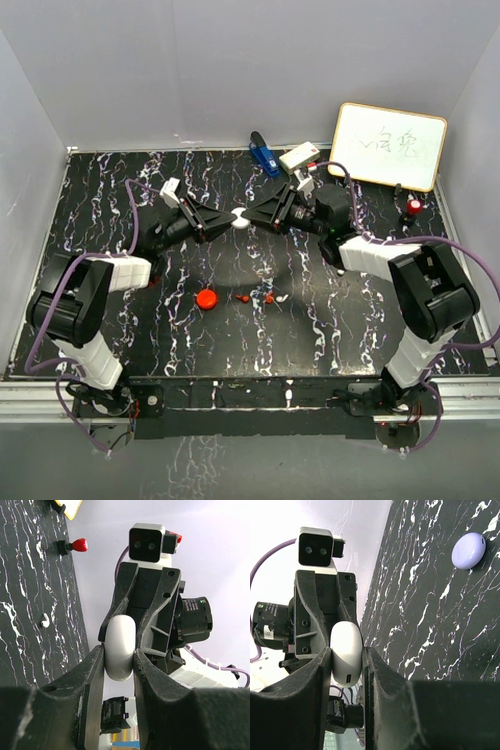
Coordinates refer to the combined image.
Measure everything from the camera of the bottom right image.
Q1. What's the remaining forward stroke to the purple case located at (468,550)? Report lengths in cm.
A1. 17.0 centimeters.

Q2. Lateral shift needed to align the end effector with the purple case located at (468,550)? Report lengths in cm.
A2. 15.9 centimeters to the right.

